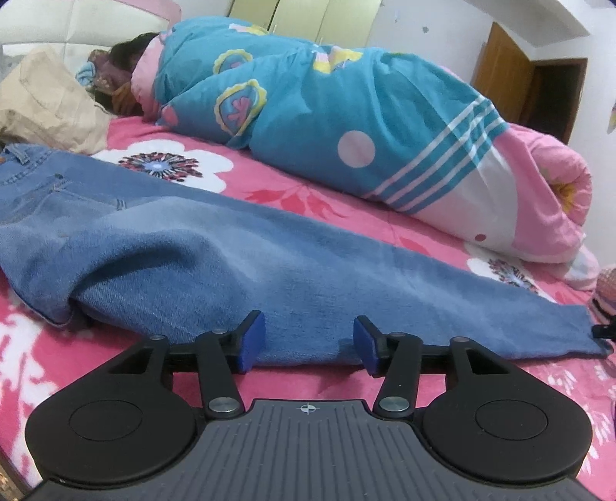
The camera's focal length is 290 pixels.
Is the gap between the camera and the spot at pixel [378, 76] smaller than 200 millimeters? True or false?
False.

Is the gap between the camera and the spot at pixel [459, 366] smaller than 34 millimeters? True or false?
False.

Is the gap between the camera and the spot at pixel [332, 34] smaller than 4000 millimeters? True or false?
True.

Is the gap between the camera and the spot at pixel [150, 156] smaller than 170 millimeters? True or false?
False.

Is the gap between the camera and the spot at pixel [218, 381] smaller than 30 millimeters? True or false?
False.

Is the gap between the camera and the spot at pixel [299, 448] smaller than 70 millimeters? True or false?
True.

